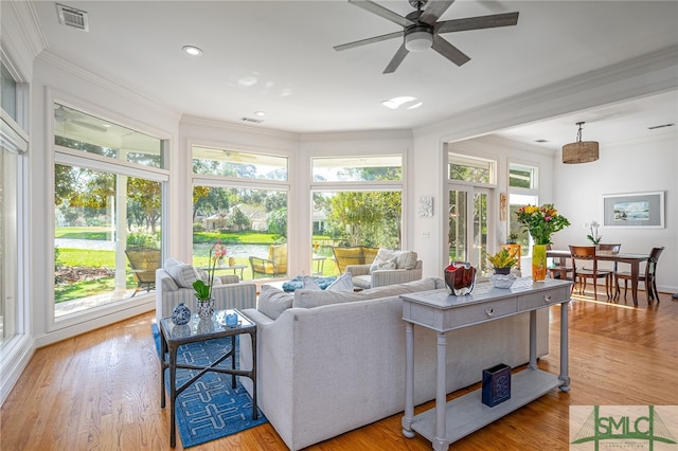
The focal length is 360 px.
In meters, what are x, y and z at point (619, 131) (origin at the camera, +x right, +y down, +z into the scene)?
(5.18, -1.73, 6.64)

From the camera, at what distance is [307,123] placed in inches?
245

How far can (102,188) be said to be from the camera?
4.58 m

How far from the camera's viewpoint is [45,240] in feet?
12.5

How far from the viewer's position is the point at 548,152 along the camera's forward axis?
8.31 metres

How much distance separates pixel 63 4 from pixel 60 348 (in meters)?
3.24

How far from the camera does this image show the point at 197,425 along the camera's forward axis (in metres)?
2.32

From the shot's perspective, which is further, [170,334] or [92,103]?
[92,103]

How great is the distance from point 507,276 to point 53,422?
10.6ft

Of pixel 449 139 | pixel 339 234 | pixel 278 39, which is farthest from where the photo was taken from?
pixel 339 234

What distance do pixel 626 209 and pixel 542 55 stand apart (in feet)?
17.6

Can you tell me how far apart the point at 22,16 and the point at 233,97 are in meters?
2.33

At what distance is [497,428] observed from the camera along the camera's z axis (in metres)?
2.34

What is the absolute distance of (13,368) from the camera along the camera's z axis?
9.58ft

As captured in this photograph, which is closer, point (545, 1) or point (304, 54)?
point (545, 1)

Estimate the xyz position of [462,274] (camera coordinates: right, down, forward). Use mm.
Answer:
(767, 306, 2232)

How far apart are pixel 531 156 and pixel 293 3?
6.95 metres

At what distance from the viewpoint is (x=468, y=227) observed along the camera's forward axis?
6.93m

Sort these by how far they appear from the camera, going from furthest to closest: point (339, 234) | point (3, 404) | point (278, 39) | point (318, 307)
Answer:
point (339, 234), point (278, 39), point (3, 404), point (318, 307)

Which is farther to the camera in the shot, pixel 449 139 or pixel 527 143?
pixel 527 143

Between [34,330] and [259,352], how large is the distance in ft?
9.31

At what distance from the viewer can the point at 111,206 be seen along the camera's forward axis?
4.72 metres

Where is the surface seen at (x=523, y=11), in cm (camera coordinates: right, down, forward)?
(151, -176, 295)
